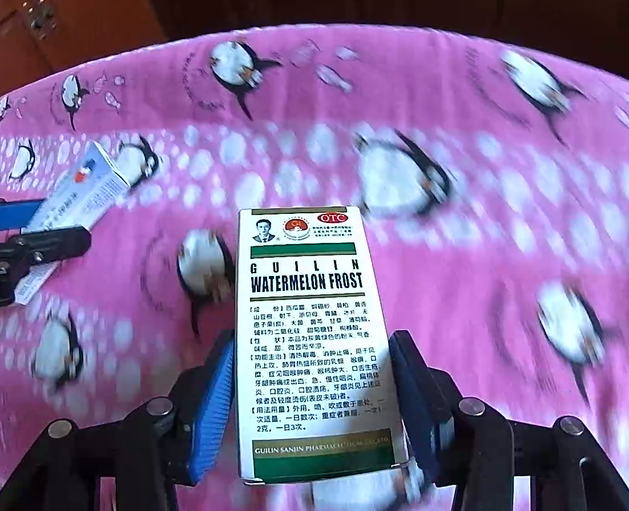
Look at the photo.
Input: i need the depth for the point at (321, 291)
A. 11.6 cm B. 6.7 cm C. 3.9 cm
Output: A.
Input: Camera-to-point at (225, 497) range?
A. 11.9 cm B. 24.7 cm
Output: A.
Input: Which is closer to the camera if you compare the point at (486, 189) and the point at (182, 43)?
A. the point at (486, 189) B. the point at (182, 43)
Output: A.
